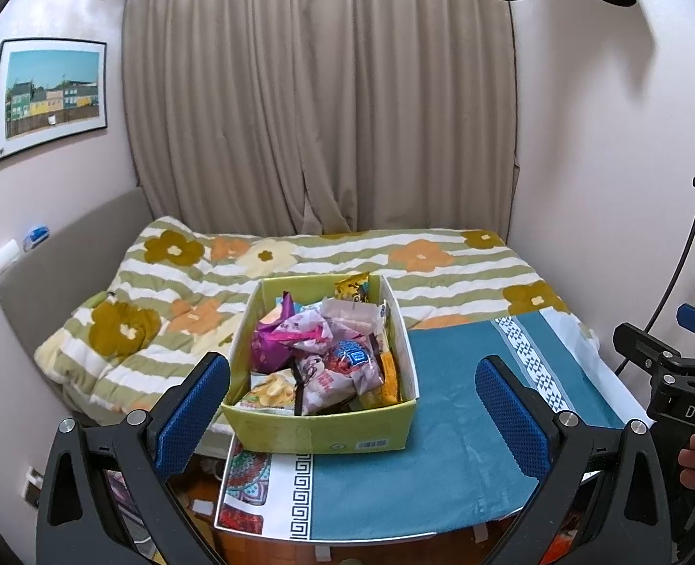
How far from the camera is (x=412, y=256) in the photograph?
1.247 metres

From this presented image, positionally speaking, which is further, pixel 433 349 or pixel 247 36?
pixel 247 36

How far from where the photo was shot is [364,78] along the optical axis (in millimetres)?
1181

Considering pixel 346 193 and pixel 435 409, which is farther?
pixel 346 193

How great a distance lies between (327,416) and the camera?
11.92 inches

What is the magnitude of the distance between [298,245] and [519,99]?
55.30 inches

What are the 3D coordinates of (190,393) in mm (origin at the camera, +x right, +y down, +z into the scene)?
(-52, 37, 82)

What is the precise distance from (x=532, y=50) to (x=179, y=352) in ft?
6.466

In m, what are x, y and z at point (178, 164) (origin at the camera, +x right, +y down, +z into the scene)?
(-0.911, -0.621, 1.295)

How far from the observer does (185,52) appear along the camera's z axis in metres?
0.962

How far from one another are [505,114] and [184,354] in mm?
1774

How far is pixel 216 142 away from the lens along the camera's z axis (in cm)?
129.9

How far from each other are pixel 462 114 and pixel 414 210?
60.5 cm

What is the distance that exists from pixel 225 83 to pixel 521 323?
1573mm

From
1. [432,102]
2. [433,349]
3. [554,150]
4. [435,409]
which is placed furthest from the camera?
[432,102]

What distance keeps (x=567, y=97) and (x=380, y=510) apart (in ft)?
4.819

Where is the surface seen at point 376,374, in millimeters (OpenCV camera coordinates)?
(33, 107, 330)

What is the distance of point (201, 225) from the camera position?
4.980ft

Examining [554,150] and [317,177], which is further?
[317,177]

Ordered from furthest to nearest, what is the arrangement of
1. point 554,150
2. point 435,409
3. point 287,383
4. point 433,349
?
point 554,150 → point 433,349 → point 435,409 → point 287,383

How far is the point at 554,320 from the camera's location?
1.854ft

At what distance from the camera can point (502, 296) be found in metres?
0.961

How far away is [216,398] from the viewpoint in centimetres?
9.7
